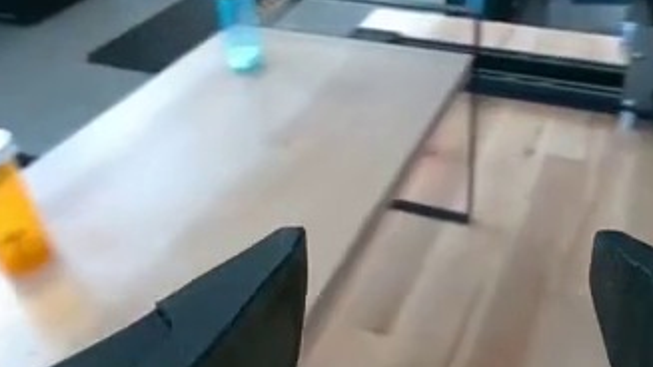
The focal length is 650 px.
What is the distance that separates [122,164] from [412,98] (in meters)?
0.17

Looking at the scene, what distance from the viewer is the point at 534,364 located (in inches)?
15.80

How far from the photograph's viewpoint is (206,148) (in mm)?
367

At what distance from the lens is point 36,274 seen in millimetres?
300

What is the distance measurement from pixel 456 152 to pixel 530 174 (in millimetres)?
72

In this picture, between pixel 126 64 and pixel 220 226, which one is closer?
pixel 220 226

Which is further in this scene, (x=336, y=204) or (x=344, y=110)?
(x=344, y=110)

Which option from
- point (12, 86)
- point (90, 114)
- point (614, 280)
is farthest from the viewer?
point (12, 86)

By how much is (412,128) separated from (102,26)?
2.93 meters

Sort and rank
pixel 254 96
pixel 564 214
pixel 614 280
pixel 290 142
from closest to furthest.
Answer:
pixel 614 280 < pixel 290 142 < pixel 254 96 < pixel 564 214

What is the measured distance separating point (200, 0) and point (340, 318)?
9.621 ft

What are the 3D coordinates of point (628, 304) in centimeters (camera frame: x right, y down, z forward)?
(4.3, 1.7, 8.9)

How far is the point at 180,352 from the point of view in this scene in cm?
6.7

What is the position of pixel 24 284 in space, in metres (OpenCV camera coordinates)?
(-0.128, 0.043, 0.296)

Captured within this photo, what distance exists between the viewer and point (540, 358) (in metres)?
0.40

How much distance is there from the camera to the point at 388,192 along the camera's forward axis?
1.050ft

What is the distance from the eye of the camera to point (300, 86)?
41.3cm

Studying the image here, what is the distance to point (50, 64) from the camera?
8.962 ft

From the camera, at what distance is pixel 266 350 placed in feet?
0.27

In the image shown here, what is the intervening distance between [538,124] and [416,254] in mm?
213

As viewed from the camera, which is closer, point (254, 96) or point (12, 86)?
point (254, 96)

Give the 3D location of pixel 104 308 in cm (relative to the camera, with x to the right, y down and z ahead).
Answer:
(-8.9, 5.1, 27.9)
